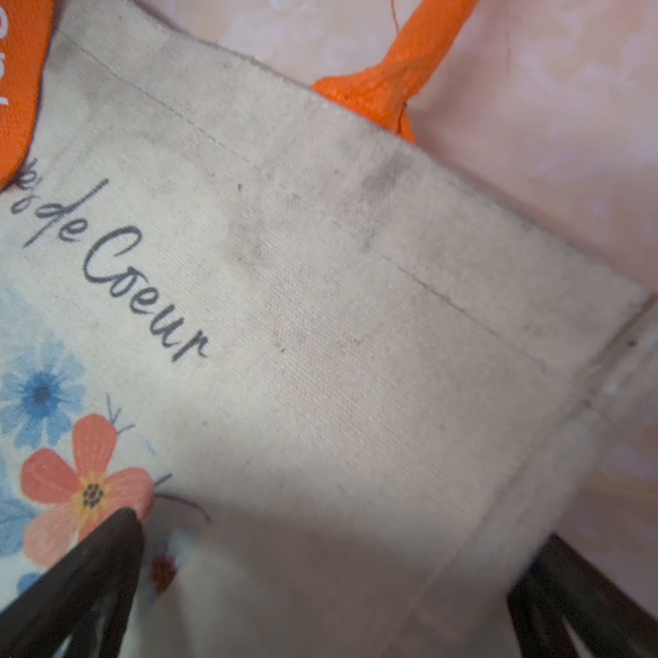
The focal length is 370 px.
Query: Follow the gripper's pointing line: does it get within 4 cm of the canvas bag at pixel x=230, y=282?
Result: no
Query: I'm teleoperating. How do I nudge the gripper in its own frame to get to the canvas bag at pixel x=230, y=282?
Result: 2.6 cm left; 4.9 cm up; 3.5 cm forward
